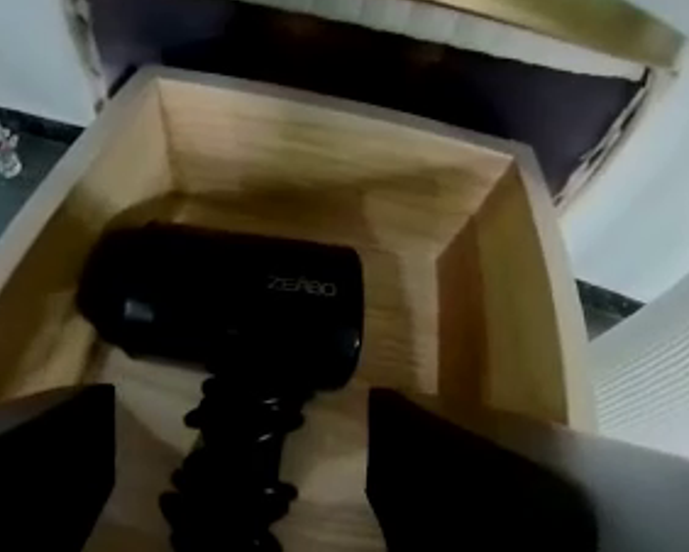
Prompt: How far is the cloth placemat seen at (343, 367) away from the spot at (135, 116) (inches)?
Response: no cloth placemat visible

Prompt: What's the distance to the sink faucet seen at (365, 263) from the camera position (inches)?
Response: can't see any sink faucet

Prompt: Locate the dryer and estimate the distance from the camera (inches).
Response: (221, 306), 6.1 in

